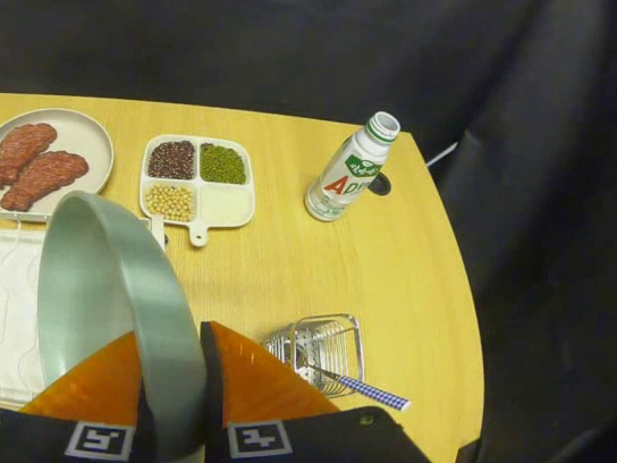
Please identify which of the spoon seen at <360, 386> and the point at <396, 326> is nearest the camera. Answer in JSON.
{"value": "spoon seen at <360, 386>"}
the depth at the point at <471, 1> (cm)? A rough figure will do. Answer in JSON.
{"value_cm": 57}
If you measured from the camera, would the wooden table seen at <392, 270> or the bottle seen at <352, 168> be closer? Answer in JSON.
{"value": "bottle"}
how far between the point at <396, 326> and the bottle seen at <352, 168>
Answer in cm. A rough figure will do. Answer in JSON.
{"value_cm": 26}
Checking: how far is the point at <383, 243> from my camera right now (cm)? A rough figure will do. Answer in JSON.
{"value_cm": 58}
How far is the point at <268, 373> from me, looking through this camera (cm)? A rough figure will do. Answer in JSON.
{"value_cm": 11}
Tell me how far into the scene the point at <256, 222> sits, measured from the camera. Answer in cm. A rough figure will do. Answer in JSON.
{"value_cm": 51}
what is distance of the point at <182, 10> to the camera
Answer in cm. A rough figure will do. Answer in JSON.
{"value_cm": 48}
